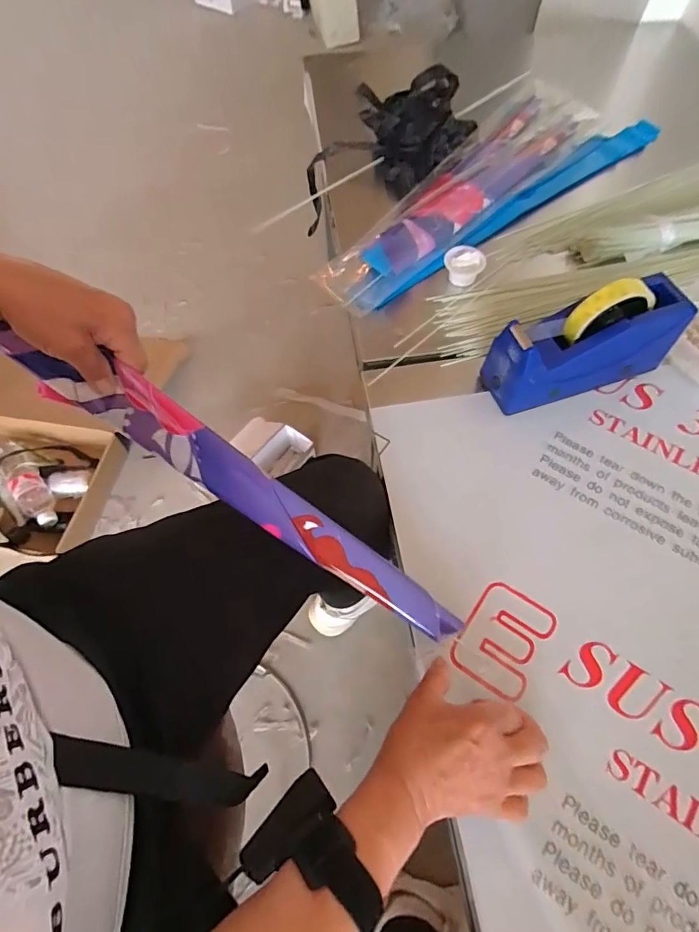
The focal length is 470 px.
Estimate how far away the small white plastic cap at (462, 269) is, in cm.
63.8
